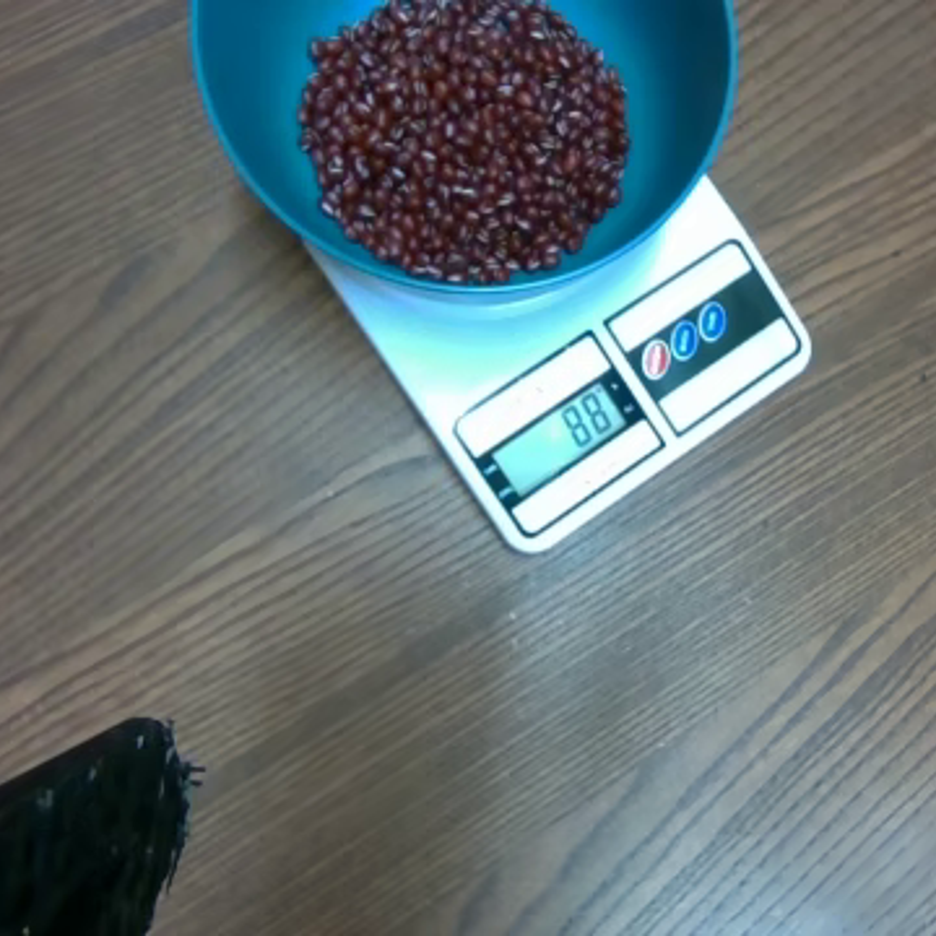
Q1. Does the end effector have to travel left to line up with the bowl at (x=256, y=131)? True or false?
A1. True.

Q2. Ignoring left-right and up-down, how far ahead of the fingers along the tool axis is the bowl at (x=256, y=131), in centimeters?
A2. 22.5 centimeters.

